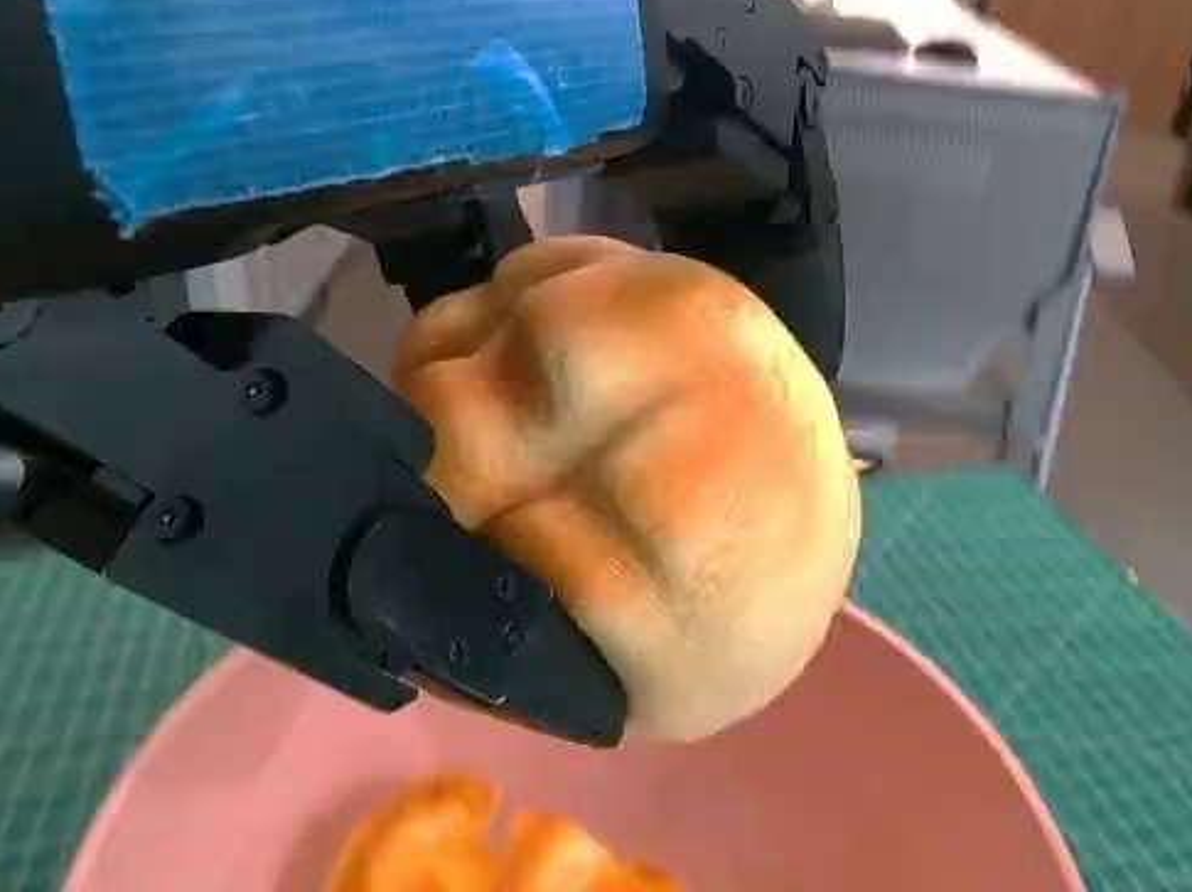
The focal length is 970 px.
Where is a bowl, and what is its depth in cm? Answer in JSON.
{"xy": [942, 758], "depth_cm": 23.7}
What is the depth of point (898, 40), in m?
1.05
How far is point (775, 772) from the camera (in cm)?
26.8
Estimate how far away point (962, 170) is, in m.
0.96
